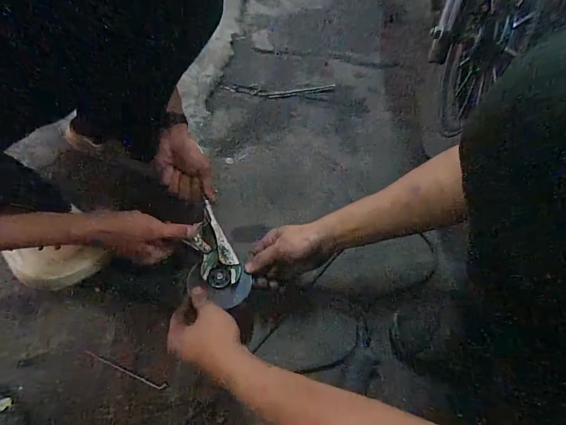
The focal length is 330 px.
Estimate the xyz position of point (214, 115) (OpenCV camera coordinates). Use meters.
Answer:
(-0.160, -0.226, 0.758)

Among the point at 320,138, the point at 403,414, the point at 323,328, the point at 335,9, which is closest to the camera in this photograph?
the point at 403,414

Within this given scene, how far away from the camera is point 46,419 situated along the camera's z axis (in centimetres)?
40.6

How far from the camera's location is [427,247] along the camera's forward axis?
517mm

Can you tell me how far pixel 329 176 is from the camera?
0.686 meters

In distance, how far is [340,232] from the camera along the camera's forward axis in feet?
1.460

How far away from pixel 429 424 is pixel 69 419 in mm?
426

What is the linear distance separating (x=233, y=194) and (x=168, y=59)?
10.74 inches

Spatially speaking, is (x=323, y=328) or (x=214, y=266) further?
(x=323, y=328)

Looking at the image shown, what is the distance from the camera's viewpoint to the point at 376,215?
443mm

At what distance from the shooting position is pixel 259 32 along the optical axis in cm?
96.6

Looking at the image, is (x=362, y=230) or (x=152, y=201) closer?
(x=362, y=230)

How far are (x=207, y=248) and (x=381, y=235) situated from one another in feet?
0.814

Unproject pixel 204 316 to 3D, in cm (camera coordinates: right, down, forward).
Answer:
(-9.2, 12.2, 38.1)

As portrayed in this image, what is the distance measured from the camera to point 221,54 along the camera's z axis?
0.857 m

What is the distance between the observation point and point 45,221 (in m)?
0.371

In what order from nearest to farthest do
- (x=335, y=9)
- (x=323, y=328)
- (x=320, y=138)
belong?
(x=323, y=328)
(x=320, y=138)
(x=335, y=9)

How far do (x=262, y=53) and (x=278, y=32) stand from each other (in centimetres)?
11.9

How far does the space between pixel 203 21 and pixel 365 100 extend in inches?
20.58

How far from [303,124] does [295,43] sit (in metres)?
0.338

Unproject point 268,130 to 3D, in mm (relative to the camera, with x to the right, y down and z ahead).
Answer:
(-33, -187, 746)

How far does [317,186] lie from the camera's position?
0.667 metres

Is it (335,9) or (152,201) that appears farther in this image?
(335,9)
